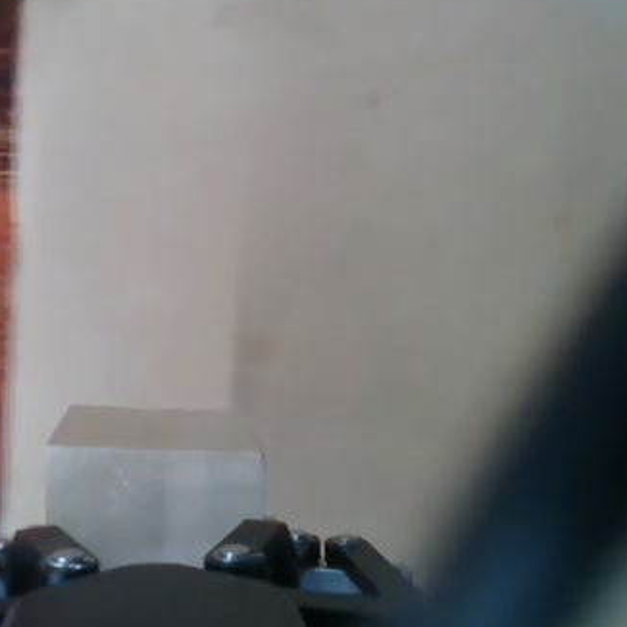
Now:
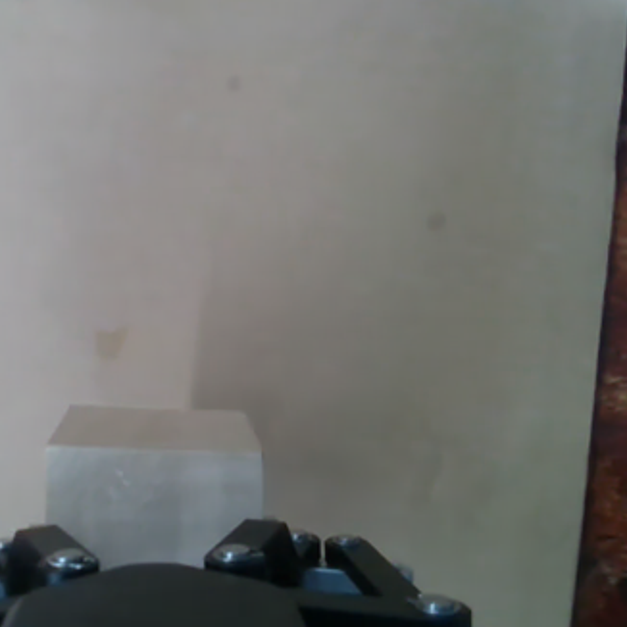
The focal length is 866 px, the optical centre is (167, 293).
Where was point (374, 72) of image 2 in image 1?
[498, 90]
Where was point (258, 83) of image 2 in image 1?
[393, 104]
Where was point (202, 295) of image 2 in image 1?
[347, 300]
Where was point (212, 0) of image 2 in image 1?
[348, 29]
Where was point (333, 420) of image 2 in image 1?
[470, 410]
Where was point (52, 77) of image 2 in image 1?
[202, 105]
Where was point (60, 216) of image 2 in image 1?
[213, 233]
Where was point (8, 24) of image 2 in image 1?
[160, 56]
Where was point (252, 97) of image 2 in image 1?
[388, 116]
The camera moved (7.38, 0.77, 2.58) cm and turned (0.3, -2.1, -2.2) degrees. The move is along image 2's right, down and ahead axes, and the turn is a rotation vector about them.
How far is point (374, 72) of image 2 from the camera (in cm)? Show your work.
In image 1: (498, 90)
Lens distortion: small
With the camera's turn undone = (498, 90) rotated by (-0.3, 2.1, 2.2) degrees = (542, 105)
Disparity in x = 542 - 374 = 168 px
Pixels from centre = 542 - 167 = 375 px
Depth = (focal length · move right - pixels from centre · move ahead) / disparity = (866 · 7.38 - 375 · 2.58) / 168 = (6391.08 - 967.5) / 168 = 5423.58 / 168 = 32.3 cm
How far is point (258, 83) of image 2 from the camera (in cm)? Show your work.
In image 1: (393, 104)
Lens distortion: small
With the camera's turn undone = (393, 104) rotated by (-0.3, 2.1, 2.2) degrees = (434, 116)
Disparity in x = 434 - 258 = 176 px
Pixels from centre = 434 - 167 = 267 px
Depth = (focal length · move right - pixels from centre · move ahead) / disparity = (866 · 7.38 - 267 · 2.58) / 176 = (6391.08 - 688.86) / 176 = 5702.22 / 176 = 32.4 cm
